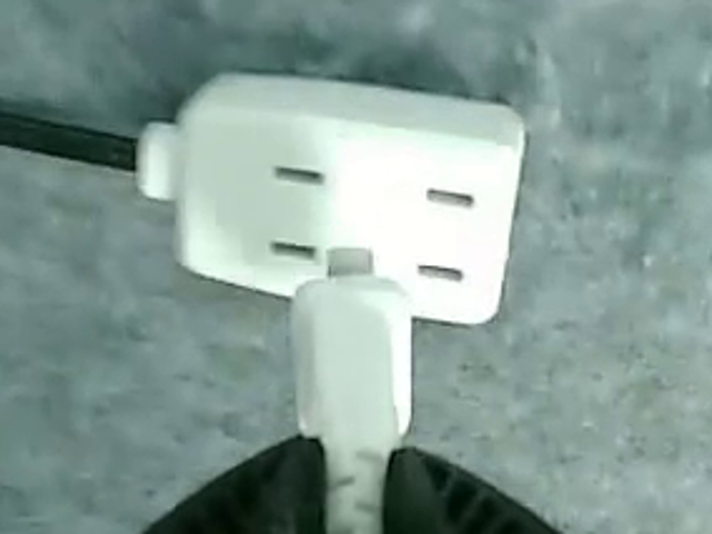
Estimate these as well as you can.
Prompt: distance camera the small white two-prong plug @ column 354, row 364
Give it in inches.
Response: 5.2 in

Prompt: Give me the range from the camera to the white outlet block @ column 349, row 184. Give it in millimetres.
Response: 164 mm

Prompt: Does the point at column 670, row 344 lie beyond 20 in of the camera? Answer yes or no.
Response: no

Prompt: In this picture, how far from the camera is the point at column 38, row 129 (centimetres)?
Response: 17.9 cm

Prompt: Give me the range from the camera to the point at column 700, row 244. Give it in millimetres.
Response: 176 mm

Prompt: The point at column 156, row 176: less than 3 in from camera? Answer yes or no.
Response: no

